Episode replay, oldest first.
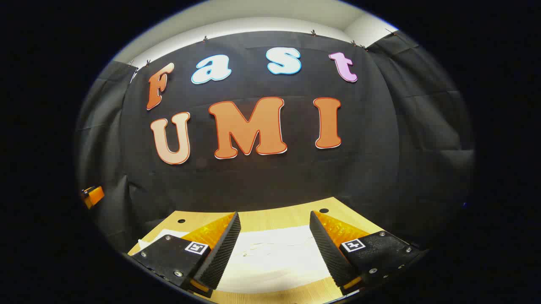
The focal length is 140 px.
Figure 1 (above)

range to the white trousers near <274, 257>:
34.9 centimetres.
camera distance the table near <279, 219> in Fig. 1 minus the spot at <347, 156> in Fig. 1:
-11.6 centimetres.
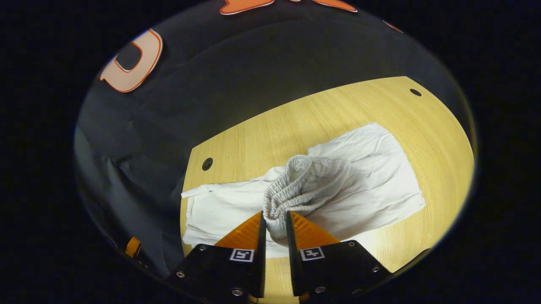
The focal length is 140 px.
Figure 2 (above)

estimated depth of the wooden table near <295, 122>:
40.0 centimetres.
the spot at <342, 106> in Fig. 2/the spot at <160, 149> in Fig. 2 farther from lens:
The spot at <160, 149> in Fig. 2.
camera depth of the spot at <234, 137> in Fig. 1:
62.4 centimetres.
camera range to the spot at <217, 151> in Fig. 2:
51.1 centimetres.
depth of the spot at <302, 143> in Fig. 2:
34.6 centimetres.
